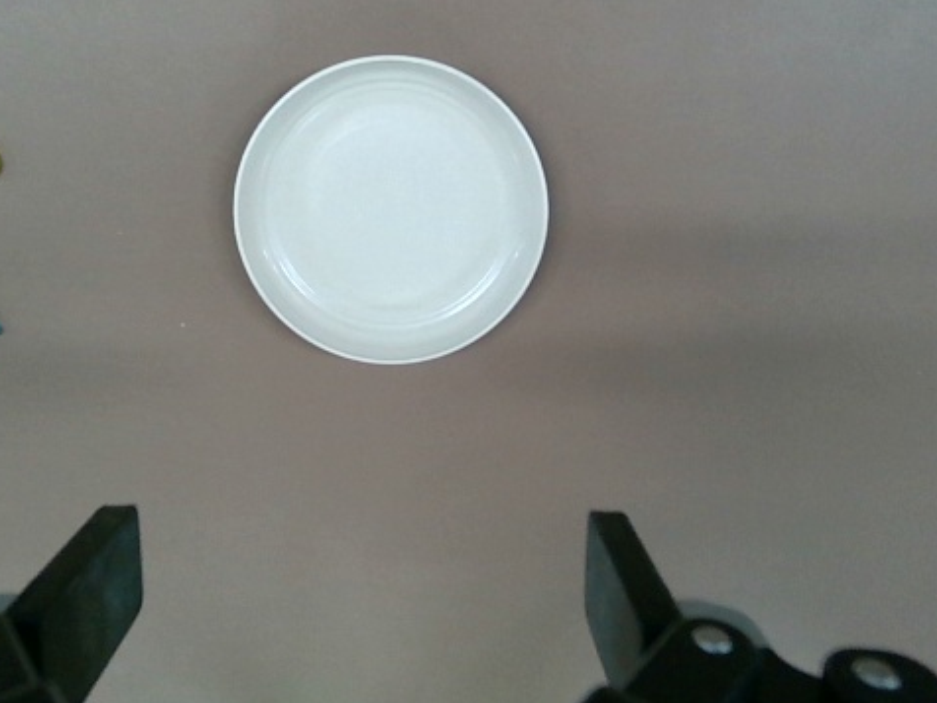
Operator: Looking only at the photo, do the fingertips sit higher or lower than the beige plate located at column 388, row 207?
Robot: lower
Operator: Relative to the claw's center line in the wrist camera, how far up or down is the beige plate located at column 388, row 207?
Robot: up: 4.9 centimeters
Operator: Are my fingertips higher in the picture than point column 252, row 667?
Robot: yes
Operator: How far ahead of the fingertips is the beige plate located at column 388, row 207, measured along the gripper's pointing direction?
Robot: 34.3 centimeters
